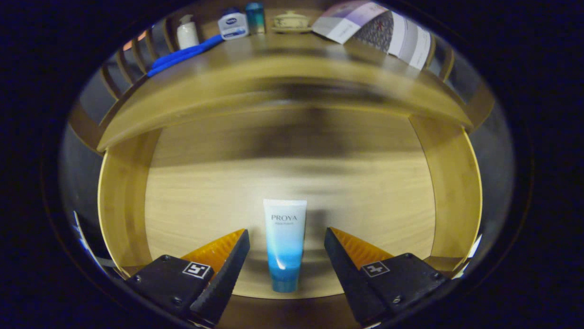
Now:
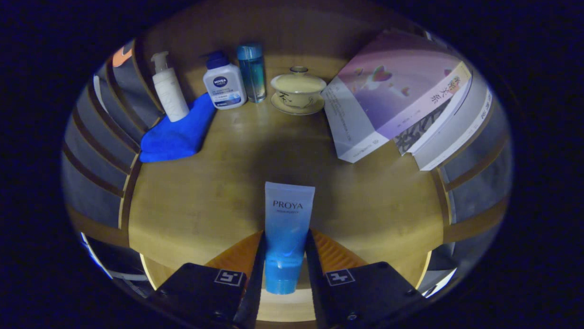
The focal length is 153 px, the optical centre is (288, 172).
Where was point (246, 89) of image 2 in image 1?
[250, 27]
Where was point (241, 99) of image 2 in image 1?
[245, 31]
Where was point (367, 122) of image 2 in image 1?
[337, 18]
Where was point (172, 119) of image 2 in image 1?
[183, 48]
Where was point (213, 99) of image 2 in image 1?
[223, 33]
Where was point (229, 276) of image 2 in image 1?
on the gripper
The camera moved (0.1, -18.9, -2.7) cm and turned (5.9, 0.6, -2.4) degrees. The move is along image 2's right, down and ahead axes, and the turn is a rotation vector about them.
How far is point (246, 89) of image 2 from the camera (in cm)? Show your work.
In image 1: (250, 27)
Lens distortion: too large to triangulate
Depth ≈ 21.5 cm
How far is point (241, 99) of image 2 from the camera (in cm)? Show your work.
In image 1: (245, 31)
Lens distortion: too large to triangulate
Depth ≈ 22.1 cm
